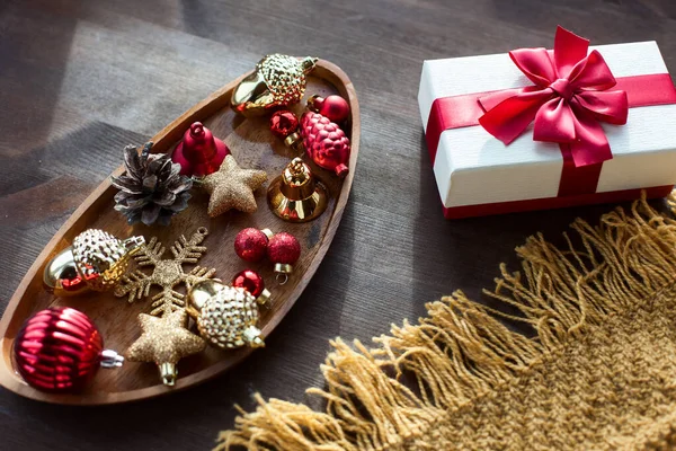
Q: Estimate how far from the lens the gold snowflake ornament at (166, 273) is. Report lengths in inches. Round it. Return JSON.
A: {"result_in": 24}
